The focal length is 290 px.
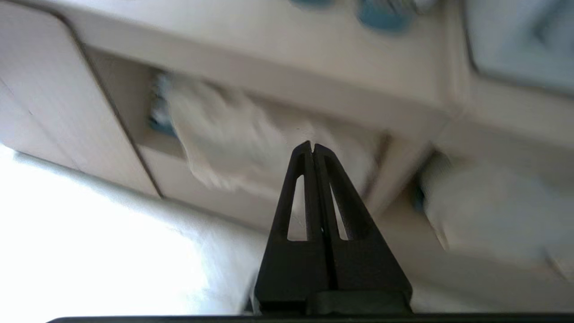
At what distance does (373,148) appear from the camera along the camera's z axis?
2.890ft

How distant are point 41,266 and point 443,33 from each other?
5.254 feet

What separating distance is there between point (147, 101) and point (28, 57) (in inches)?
12.44

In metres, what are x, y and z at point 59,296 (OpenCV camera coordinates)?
(-0.884, 0.517, 1.107)

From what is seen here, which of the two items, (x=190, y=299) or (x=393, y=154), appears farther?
(x=190, y=299)

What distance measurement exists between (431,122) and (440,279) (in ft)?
2.793

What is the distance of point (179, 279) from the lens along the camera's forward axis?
1159 mm

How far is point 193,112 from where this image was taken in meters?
0.934

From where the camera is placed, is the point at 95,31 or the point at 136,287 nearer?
the point at 95,31

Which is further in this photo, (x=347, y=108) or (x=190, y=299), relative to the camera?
(x=190, y=299)

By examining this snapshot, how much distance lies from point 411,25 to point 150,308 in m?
1.263

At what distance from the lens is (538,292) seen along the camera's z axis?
991 millimetres

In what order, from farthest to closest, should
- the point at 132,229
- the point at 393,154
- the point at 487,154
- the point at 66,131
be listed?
the point at 132,229
the point at 66,131
the point at 393,154
the point at 487,154

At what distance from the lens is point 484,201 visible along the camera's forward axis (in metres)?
0.827

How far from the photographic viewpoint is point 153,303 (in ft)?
3.652

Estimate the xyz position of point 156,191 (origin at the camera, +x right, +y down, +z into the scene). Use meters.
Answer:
(-0.570, 0.123, 1.246)

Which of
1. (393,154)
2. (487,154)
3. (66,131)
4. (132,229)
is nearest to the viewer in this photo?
(487,154)

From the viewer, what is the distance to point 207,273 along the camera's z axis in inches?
46.25

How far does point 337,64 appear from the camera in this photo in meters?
0.569

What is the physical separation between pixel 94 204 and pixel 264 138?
2.989ft

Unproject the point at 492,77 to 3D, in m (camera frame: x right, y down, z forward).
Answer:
(0.414, -0.172, 0.590)

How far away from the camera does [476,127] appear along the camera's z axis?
0.543 meters

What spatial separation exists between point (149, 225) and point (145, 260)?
0.483 ft
